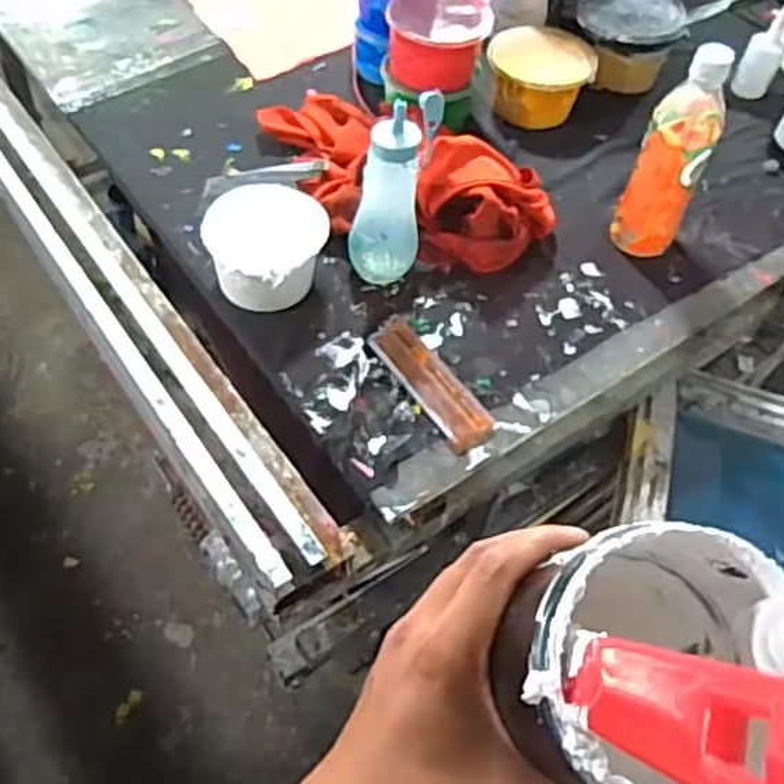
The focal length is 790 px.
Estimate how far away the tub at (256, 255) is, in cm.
80.0
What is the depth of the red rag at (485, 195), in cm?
81.1
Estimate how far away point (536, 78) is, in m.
0.931
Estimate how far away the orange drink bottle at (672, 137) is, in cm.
77.6
